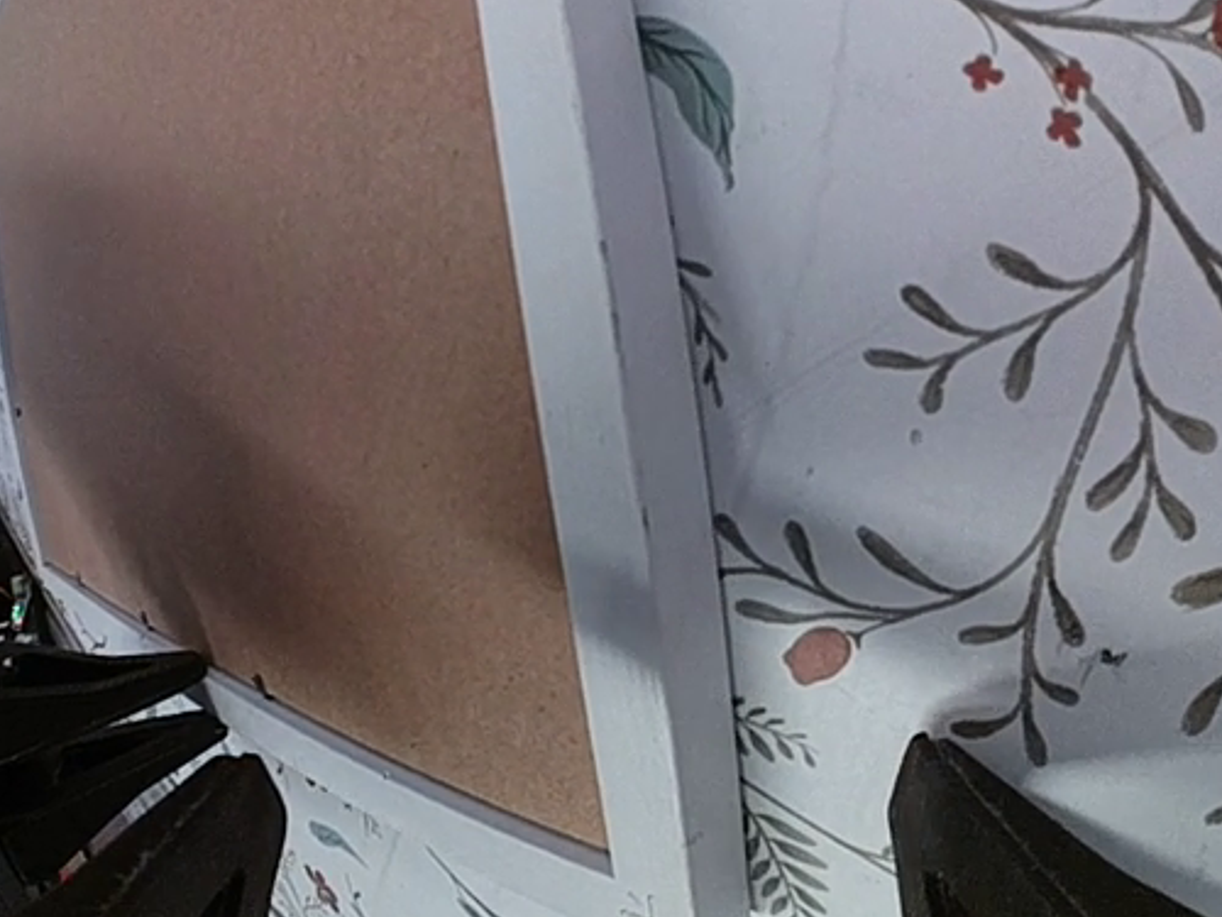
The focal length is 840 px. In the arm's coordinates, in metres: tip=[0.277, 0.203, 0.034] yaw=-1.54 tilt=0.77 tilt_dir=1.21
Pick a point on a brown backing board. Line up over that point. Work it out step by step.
Brown backing board: at (282, 431)
Spot straight below the gripper: (656, 750)
Gap right in the image ≈ -0.098 m
Gap up in the image ≈ 0.029 m
Image right, in the arm's axes = (cos(yaw), sin(yaw)) = (cos(-1.54), sin(-1.54)) = (0.031, -1.000)
Image up, in the arm's axes = (-sin(yaw), cos(yaw)) = (1.000, 0.031)
Move = gap right × image right + gap up × image up = -0.098 × (0.031, -1.000) + 0.029 × (1.000, 0.031) = (0.026, 0.099) m
Target = tip + move = (0.277, 0.203) + (0.026, 0.099) = (0.303, 0.302) m
Distance to move = √(0.026² + 0.099²) = 0.102 m
Already lined up (within 0.02 m)? 0.102 ≥ 0.02, so no
